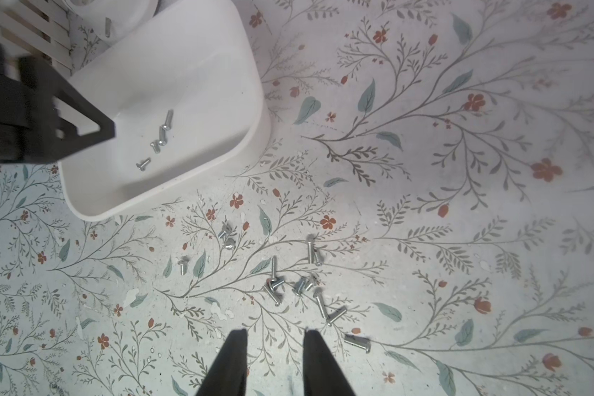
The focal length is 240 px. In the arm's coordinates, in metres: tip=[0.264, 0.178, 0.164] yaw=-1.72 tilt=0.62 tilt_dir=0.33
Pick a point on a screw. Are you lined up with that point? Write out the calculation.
Screw: at (360, 342)
Where the gripper would land if lowered vertically: (322, 275)
Error right in the picture ≈ 0.036 m
Error up in the picture ≈ -0.055 m
Picture right, in the arm's axes = (cos(yaw), sin(yaw)) = (cos(-1.72), sin(-1.72)) = (-0.149, -0.989)
Picture up, in the arm's axes = (-sin(yaw), cos(yaw)) = (0.989, -0.149)
Move = error right * picture right + error up * picture up = 0.036 * (-0.149, -0.989) + (-0.055) * (0.989, -0.149) = (-0.060, -0.027) m
Target = tip + move = (0.264, 0.178) + (-0.060, -0.027) = (0.204, 0.151) m
Length of the move = sqrt((-0.060)^2 + (-0.027)^2) = 0.066 m
Lined up (within 0.02 m)? 0.066 >= 0.02, so no
